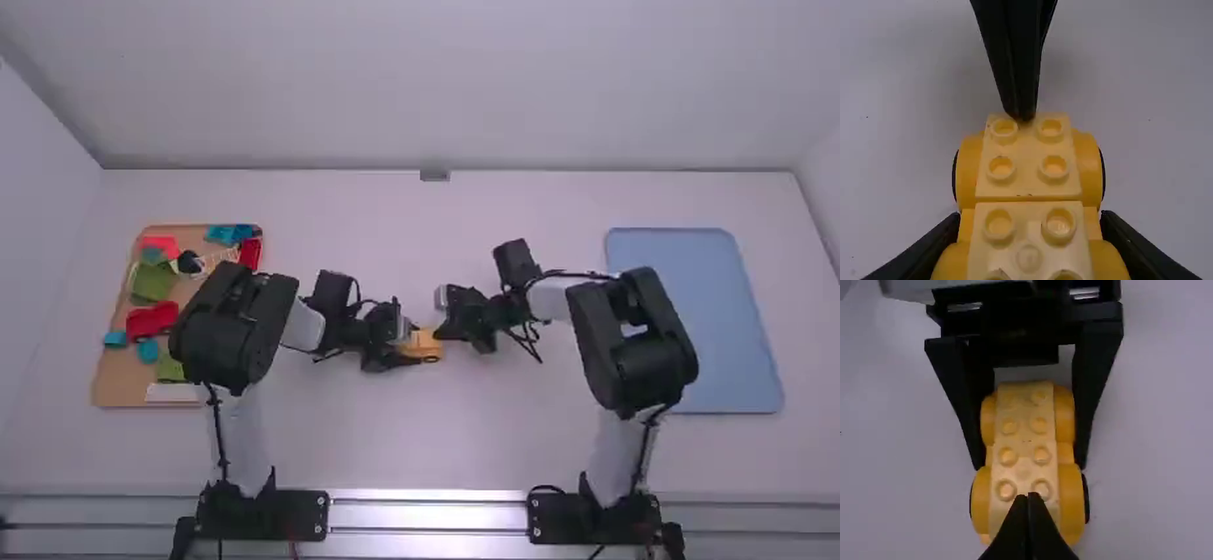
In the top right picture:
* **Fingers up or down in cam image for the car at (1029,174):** up
